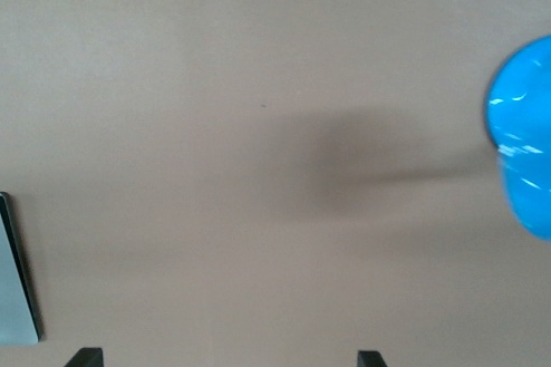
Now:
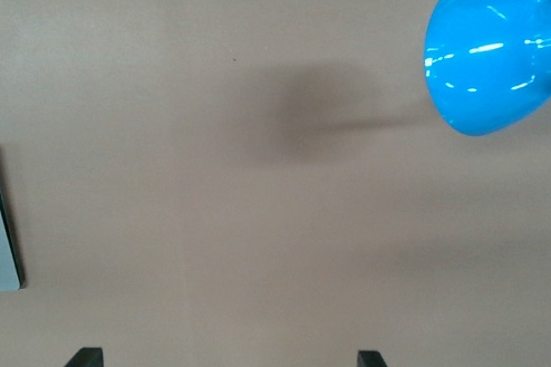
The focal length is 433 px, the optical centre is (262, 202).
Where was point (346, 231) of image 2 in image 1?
[386, 290]
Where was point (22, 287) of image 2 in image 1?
[41, 341]
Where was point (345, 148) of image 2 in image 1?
[386, 202]
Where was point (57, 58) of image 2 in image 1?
[71, 106]
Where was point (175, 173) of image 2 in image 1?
[199, 227]
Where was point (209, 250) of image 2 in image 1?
[235, 307]
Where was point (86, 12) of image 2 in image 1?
[101, 57]
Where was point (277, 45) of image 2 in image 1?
[311, 89]
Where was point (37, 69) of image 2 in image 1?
[50, 118]
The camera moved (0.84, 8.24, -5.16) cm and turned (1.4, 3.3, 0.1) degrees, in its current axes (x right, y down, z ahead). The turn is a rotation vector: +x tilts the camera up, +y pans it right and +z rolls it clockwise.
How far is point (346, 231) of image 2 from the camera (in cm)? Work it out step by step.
Match in image 1: (386, 290)
Lens distortion: small
With the camera's turn undone = (386, 290) rotated by (-1.4, -3.3, -0.1) degrees = (360, 300)
Parallax in y = 300 - 231 = 69 px
Pixels from centre = 300 - 202 = 98 px
Depth = (focal length * move down - pixels from centre * move ahead) / parallax = (433 * 8.24 - 98 * (-5.16)) / 69 = (3567.92 - (-505.68)) / 69 = 4073.6 / 69 = 59.0 cm
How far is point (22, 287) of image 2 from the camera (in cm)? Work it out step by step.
Match in image 1: (41, 341)
Lens distortion: small
With the camera's turn undone = (41, 341) rotated by (-1.4, -3.3, -0.1) degrees = (7, 358)
Parallax in y = 358 - 287 = 71 px
Pixels from centre = 358 - 202 = 156 px
Depth = (focal length * move down - pixels from centre * move ahead) / parallax = (433 * 8.24 - 156 * (-5.16)) / 71 = (3567.92 - (-804.96)) / 71 = 4372.88 / 71 = 61.6 cm
